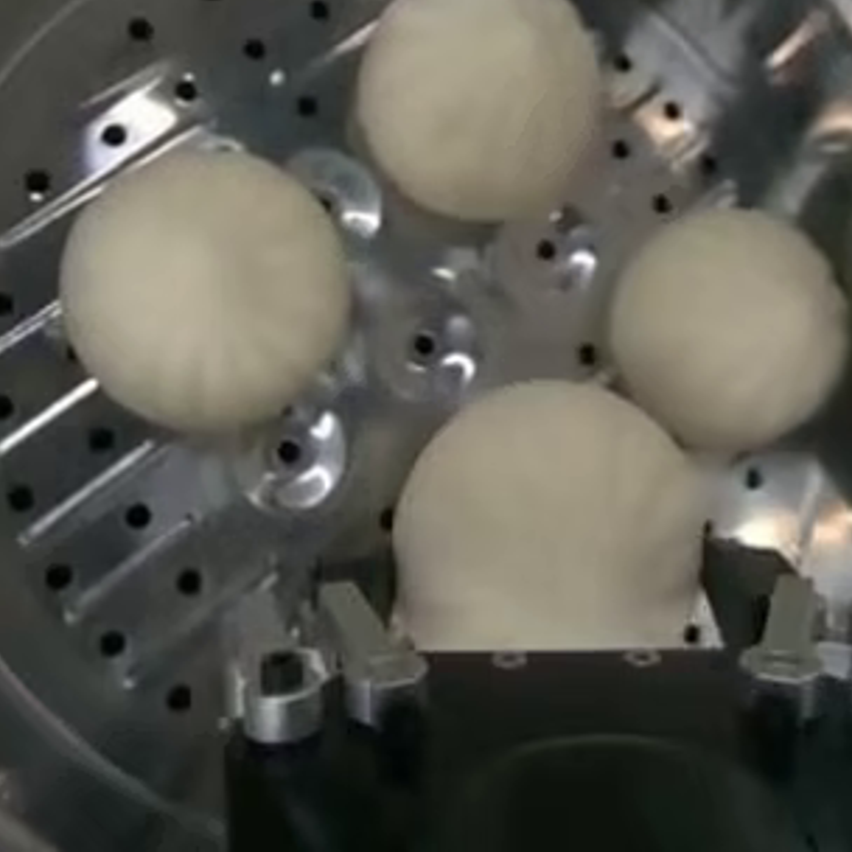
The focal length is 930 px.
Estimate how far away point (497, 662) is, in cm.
16.3
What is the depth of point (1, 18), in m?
0.245
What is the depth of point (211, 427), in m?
0.237
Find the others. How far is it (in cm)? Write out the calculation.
Pixel: (477, 88)
Edges: (374, 32), (587, 150)
Apparent size = √((587 − 374)² + (150 − 32)²) = 244 px
True size ≈ 6.9 cm
Depth = focal length × true size / apparent size = 930 × 6.9 / 244 = 26.3 cm
